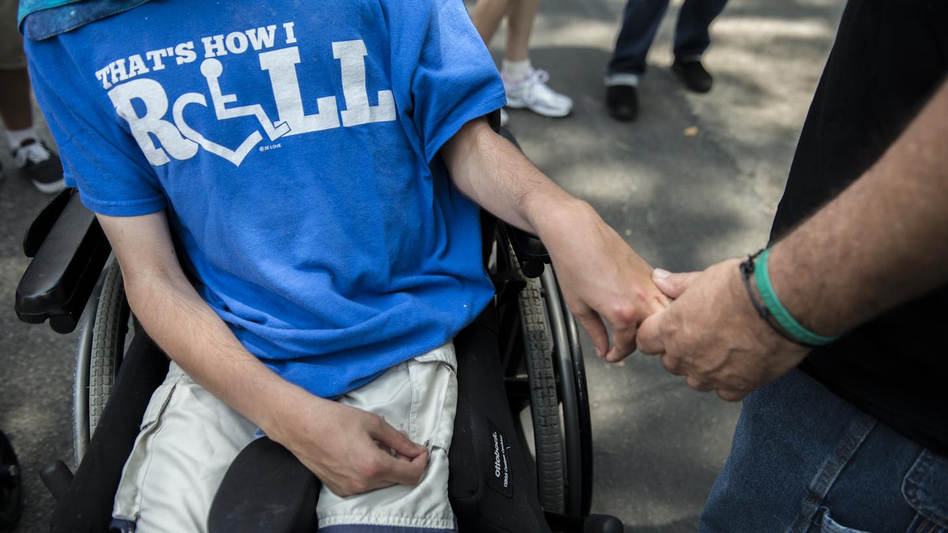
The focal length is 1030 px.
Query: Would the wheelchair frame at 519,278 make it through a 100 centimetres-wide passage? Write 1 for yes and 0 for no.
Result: 1
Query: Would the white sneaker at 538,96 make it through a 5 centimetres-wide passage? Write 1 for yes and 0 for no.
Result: 0
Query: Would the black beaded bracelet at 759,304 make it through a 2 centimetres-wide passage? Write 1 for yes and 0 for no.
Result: 1
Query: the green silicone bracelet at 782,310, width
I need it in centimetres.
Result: Side to side, the width of the green silicone bracelet at 782,310 is about 1.1 centimetres.
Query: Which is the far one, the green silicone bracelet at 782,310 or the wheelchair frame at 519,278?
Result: Of the green silicone bracelet at 782,310 and the wheelchair frame at 519,278, the more distant from the viewpoint is the wheelchair frame.
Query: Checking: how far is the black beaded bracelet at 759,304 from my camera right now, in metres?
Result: From the lens, the black beaded bracelet at 759,304 is about 0.772 metres away.
